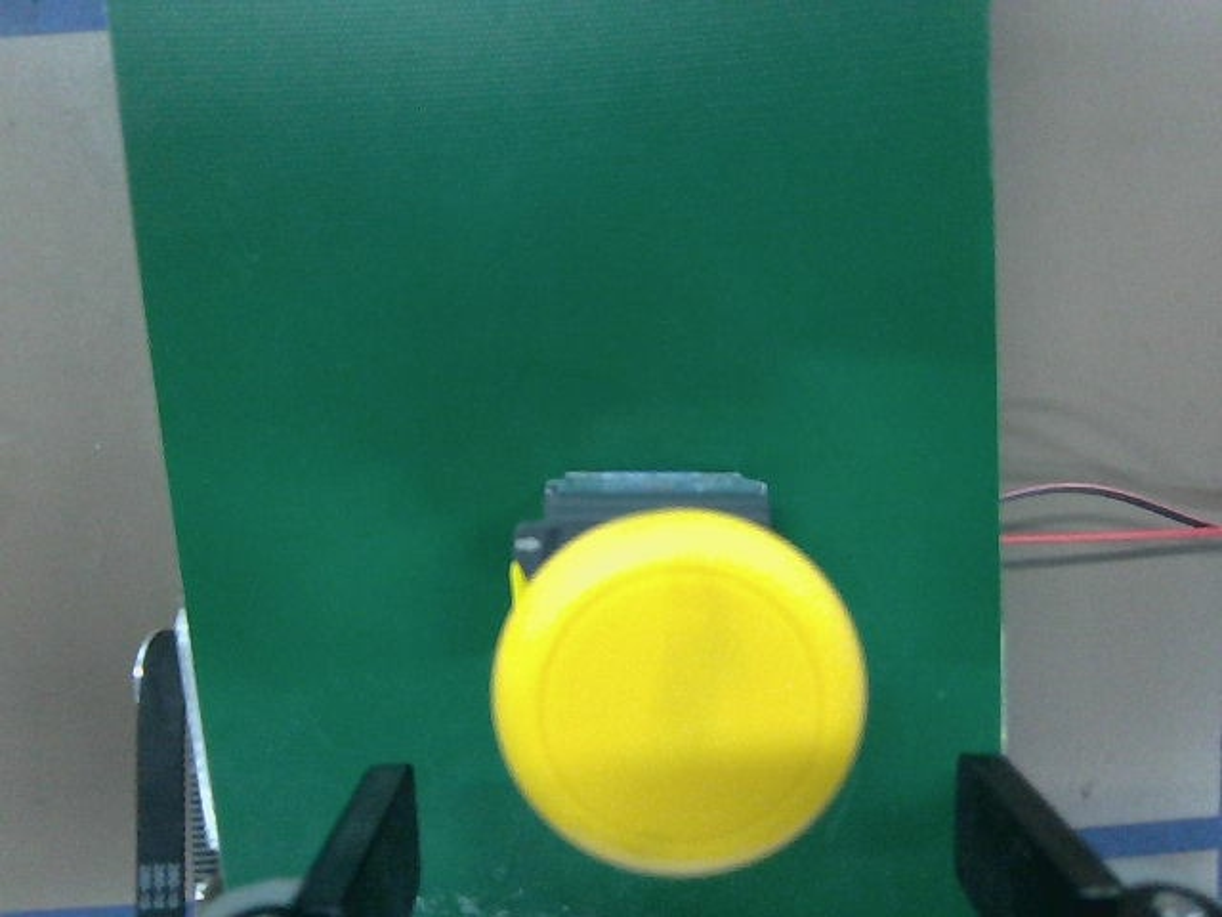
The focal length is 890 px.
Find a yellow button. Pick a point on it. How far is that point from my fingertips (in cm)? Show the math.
Where the fingertips would meet: pixel (680, 778), depth ~ 16.0 cm
Yellow button: pixel (678, 690), depth ~ 13.6 cm
Ahead = object depth - fingertip depth = 13.6 - 16.0 = -2.4 cm
Right of the fingertips ~ -0.2 cm
Down from the fingertips ~ -2.2 cm
Total distance = sqrt(ahead**2 + right**2 + down**2) = sqrt((-2.4)**2 + (-0.2)**2 + (-2.2)**2) = 3.3 cm
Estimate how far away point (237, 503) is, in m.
0.158
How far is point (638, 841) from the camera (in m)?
0.138
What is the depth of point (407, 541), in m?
0.161
